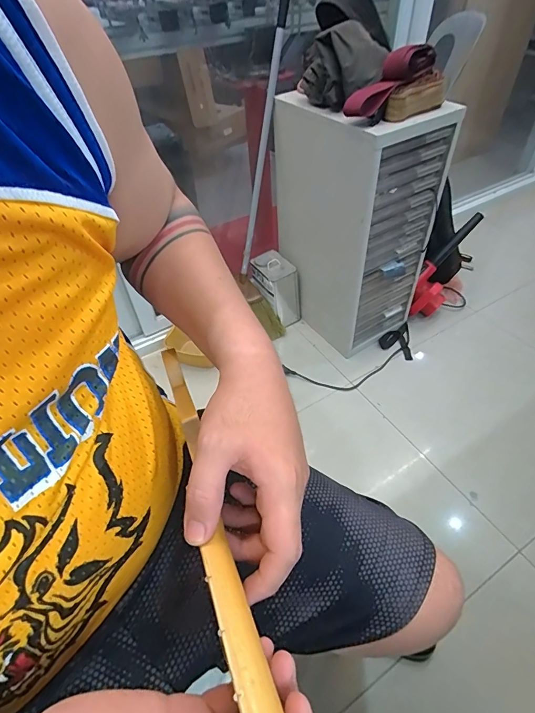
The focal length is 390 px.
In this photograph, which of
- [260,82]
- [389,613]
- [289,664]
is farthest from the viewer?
[260,82]

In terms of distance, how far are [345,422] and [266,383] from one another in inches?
37.02

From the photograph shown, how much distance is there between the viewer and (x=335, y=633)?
0.37 m

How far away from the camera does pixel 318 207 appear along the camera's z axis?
1.08 m

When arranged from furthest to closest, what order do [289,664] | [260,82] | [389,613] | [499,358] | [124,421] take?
[499,358] > [260,82] > [389,613] > [124,421] > [289,664]

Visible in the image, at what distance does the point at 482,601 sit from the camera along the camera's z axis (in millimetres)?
871

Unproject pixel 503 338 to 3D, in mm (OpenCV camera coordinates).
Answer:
(828, -64, 1358)

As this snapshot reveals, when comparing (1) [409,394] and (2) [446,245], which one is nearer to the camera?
(1) [409,394]

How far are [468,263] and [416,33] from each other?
86.5cm

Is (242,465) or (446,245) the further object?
(446,245)

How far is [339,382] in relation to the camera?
1.27 metres

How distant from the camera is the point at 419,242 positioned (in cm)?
115.9

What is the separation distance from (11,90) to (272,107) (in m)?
1.08

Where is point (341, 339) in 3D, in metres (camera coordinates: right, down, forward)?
(0.252, -0.056, 1.319)

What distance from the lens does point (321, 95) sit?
924 millimetres

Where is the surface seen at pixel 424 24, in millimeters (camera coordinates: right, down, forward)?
(467, -989, 1150)

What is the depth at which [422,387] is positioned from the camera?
48.34 inches

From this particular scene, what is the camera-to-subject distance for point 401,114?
2.798 feet

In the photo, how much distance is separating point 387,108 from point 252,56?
0.78 metres

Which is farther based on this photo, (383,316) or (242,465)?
(383,316)

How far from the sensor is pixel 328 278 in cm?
120.8

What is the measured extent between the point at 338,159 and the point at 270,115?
299mm

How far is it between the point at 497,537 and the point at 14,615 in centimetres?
102.7
